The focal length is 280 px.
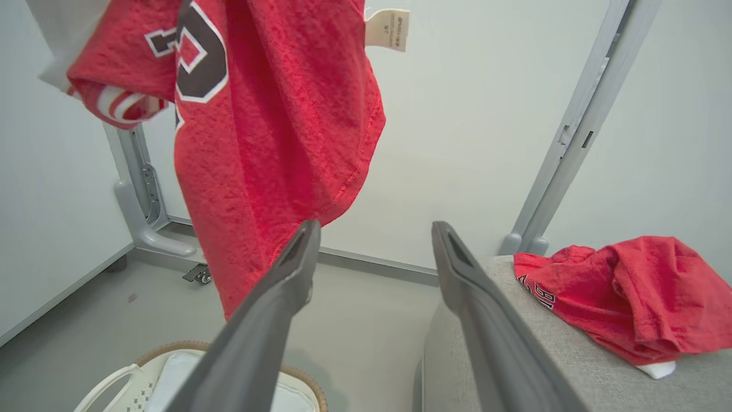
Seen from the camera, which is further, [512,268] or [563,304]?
[512,268]

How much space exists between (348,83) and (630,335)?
1.121 ft

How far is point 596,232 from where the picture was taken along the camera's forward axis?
2.164 ft

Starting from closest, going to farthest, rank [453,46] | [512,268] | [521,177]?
1. [512,268]
2. [453,46]
3. [521,177]

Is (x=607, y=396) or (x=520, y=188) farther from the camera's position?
(x=520, y=188)

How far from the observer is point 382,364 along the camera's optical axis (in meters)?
0.600

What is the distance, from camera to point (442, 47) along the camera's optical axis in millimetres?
535

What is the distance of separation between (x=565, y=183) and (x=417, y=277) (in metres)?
0.453

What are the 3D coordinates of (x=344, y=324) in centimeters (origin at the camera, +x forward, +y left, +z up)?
(67.8, 5.0, -29.1)

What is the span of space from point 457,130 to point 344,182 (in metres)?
0.452

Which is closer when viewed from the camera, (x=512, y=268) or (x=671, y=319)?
(x=671, y=319)

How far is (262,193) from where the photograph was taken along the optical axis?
21.6cm

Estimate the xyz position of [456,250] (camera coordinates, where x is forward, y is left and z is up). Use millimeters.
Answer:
(91, -30, -15)

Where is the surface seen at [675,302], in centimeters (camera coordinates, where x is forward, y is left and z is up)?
(24.3, -28.8, -9.2)

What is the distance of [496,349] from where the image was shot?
0.198ft

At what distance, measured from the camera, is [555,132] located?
1.893 ft

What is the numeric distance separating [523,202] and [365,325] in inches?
18.82

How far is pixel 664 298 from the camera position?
0.247 m

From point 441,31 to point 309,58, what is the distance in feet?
1.455

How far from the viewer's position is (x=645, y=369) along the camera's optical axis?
0.246 metres

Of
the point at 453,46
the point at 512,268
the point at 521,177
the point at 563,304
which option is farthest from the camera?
the point at 521,177

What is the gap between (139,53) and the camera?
15.9 cm

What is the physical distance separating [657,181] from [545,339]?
0.565 metres
